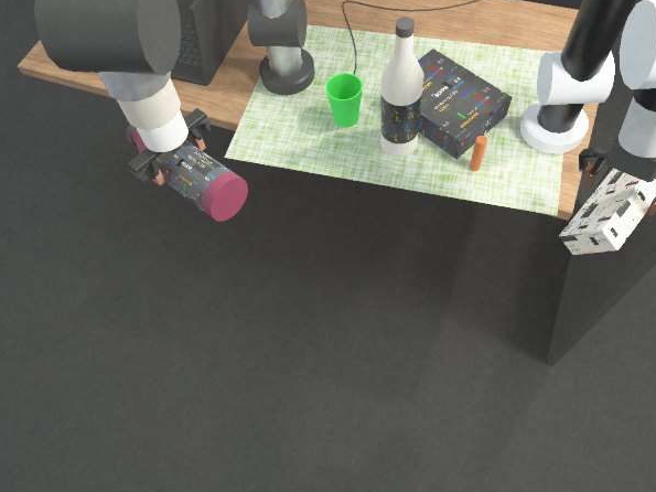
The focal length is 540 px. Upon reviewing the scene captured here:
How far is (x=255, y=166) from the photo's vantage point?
2133mm

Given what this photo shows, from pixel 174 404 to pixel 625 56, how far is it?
1.537m

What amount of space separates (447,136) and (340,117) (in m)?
0.225

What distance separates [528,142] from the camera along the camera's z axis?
1112 millimetres

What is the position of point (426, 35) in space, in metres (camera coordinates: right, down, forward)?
(0.230, -0.494, 1.289)

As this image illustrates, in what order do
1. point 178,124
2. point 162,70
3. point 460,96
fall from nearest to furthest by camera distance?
point 162,70 < point 178,124 < point 460,96

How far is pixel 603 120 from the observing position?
209.6 cm

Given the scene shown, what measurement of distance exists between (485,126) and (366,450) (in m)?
1.000

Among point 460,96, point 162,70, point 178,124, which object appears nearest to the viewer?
point 162,70

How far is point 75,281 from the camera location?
195.3 centimetres

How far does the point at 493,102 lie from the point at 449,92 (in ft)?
0.295

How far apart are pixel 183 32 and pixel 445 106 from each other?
69.4 centimetres

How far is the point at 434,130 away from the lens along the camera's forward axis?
3.626ft

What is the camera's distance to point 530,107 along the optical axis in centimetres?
111.8

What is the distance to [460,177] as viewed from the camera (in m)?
1.095

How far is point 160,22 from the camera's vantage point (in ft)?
1.736

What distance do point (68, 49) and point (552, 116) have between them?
0.866 meters

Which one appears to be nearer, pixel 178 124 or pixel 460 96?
pixel 178 124

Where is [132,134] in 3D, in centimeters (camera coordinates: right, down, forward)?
(-27.0, -15.5, 74.2)

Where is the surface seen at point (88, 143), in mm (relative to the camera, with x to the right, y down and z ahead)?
(-1011, -431, 2261)

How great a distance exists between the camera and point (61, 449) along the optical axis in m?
1.676
